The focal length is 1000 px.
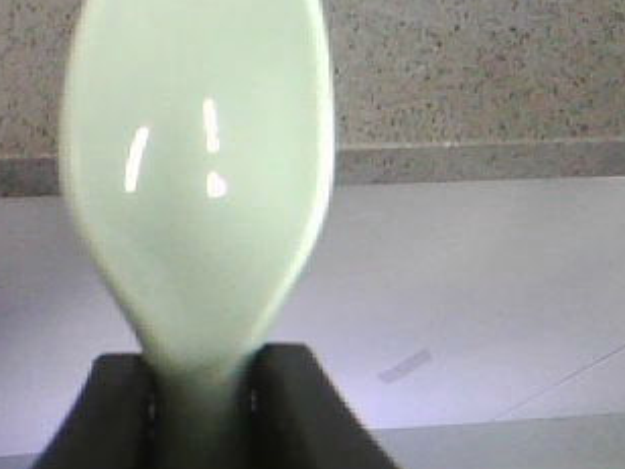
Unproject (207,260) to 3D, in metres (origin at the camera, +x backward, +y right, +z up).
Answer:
(-0.117, -0.012, -0.003)

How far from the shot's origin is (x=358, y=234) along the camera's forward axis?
583mm

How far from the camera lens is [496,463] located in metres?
1.30

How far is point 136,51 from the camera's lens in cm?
11.4

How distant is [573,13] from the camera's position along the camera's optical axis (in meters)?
0.53

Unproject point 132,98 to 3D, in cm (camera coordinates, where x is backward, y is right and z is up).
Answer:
(-11.4, -2.1, 1.6)

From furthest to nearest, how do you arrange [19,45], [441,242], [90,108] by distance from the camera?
[441,242], [19,45], [90,108]

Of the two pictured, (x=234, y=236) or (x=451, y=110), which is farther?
(x=451, y=110)

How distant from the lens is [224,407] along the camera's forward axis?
0.12 m

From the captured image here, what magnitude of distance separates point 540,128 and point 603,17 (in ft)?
0.27

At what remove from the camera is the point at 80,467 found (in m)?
0.09

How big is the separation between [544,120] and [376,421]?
0.77 m

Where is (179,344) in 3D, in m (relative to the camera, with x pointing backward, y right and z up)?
(-0.116, -0.015, -0.013)

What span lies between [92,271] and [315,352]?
0.33 metres

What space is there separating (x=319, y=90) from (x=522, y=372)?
3.086 ft

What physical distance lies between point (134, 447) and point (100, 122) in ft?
0.13

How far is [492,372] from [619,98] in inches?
20.96

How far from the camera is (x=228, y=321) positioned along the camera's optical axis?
0.383 feet

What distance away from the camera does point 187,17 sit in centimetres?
11.5

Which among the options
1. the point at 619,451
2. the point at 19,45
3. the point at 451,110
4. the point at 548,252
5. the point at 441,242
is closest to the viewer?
the point at 19,45

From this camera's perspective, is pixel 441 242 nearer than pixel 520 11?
No

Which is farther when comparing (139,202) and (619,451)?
(619,451)

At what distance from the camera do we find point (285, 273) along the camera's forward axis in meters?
0.12
